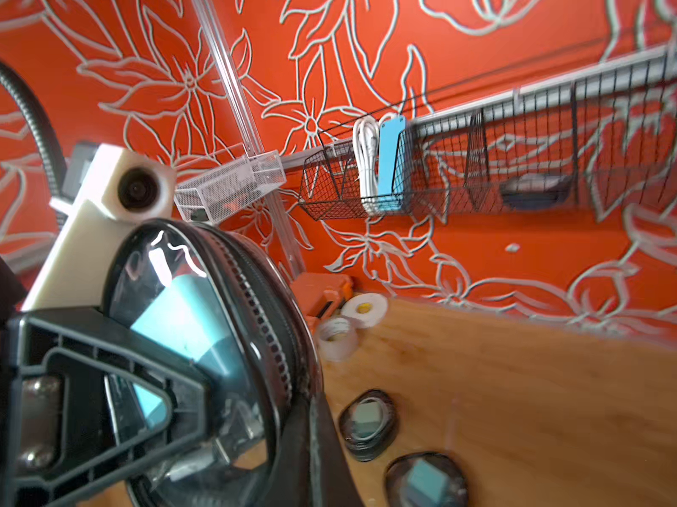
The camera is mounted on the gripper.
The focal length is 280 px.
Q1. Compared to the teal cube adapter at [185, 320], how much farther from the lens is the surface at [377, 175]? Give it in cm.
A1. 47.0 cm

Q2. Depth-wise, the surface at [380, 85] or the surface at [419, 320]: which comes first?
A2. the surface at [380, 85]

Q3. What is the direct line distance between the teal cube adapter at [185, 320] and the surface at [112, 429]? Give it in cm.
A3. 5.8 cm

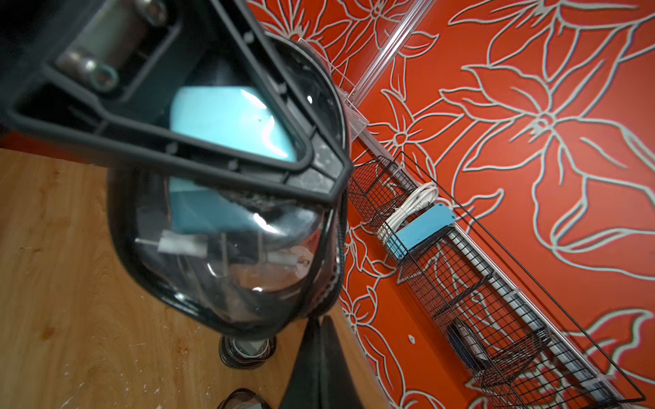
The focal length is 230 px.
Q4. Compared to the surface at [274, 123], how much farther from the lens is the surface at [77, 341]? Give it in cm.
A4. 25.6 cm

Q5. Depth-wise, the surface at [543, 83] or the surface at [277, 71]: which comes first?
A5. the surface at [277, 71]

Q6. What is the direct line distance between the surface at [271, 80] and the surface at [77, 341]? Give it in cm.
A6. 47.3 cm

